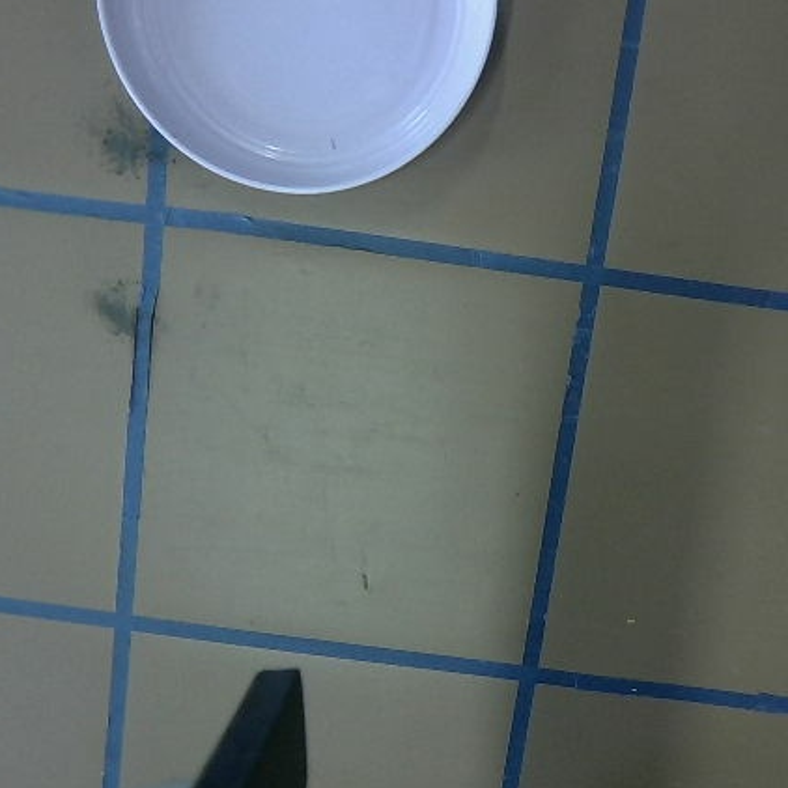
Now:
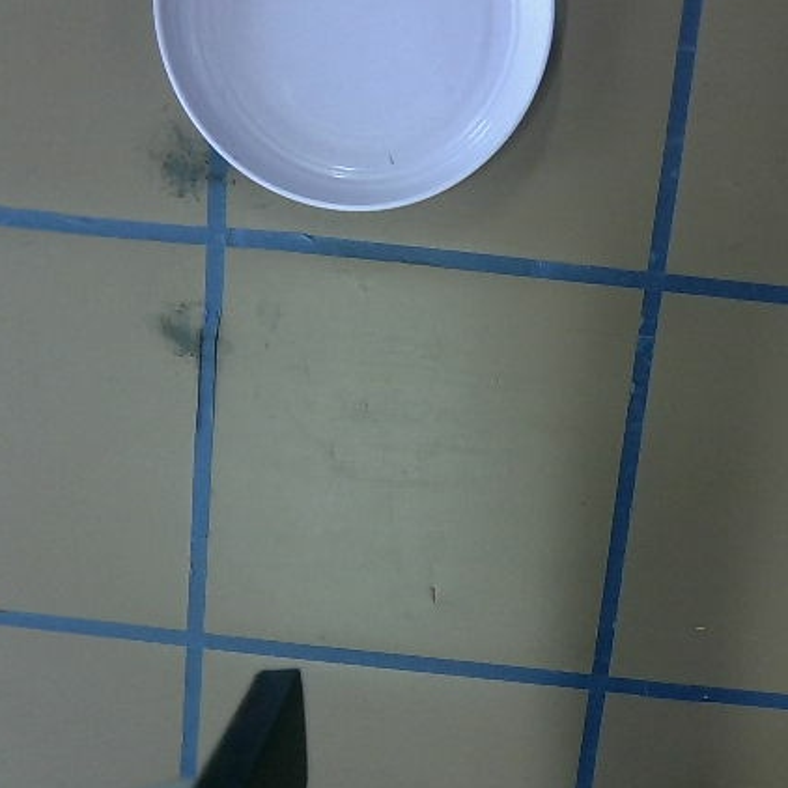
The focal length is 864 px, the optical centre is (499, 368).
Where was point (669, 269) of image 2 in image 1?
[608, 264]
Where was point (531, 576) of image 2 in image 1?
[463, 565]
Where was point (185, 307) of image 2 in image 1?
[122, 285]
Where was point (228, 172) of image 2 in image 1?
[168, 150]
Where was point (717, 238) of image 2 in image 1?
[656, 234]
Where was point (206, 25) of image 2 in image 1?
[149, 1]
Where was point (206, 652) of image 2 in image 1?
[134, 635]
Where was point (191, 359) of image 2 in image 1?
[126, 338]
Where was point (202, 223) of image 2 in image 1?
[141, 201]
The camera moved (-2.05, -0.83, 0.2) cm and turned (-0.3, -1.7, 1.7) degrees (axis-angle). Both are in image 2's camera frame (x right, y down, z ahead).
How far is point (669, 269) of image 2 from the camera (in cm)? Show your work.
In image 1: (608, 264)
Lens distortion: small
Corrected for the turn = (608, 264) rotated by (0.3, 1.7, -1.7) degrees = (631, 255)
Disparity in x = 631 - 669 = -38 px
Pixels from centre = 631 - 499 = 132 px
Depth = (focal length × move right - pixels from centre × move ahead) / disparity = (864 × (-2.05) - 132 × 0.2) / (-38) = (-1771.2 - 26.4) / (-38) = -1797.6 / (-38) = 47.3 cm
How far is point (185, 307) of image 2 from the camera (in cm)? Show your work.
In image 1: (122, 285)
Lens distortion: small
Corrected for the turn = (122, 285) rotated by (0.3, 1.7, -1.7) degrees = (150, 292)
Disparity in x = 150 - 185 = -35 px
Pixels from centre = 150 - 499 = -349 px
Depth = (focal length × move right - pixels from centre × move ahead) / disparity = (864 × (-2.05) - (-349) × 0.2) / (-35) = (-1771.2 - (-69.8)) / (-35) = -1701.4 / (-35) = 48.6 cm
